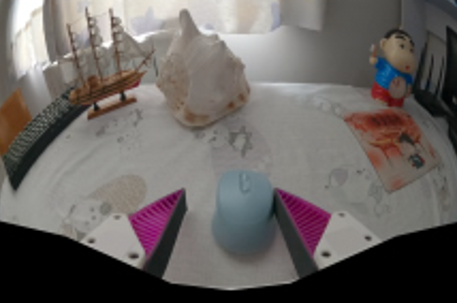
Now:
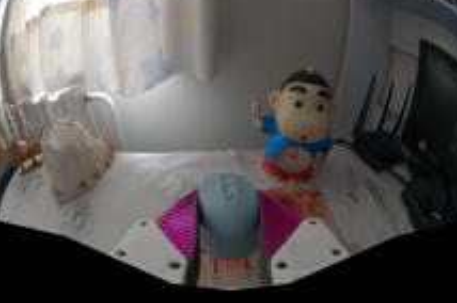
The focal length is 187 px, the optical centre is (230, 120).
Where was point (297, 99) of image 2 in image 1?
[401, 43]
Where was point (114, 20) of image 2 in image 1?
out of view
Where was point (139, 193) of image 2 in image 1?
[299, 109]
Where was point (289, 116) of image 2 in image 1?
[397, 53]
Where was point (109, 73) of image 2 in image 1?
[228, 13]
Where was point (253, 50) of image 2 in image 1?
[343, 14]
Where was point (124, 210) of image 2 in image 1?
[294, 122]
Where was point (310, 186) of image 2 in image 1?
[404, 111]
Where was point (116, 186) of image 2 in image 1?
[270, 106]
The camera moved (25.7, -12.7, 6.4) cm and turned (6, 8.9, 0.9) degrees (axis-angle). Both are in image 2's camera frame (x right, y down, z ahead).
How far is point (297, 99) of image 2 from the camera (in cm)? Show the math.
Match in image 1: (401, 43)
Lens distortion: too large to triangulate
Depth by eye ≈ 27.4 cm
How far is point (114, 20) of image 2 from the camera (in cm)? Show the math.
Match in image 1: out of view, so can't triangulate
Depth by eye ≈ 33.8 cm
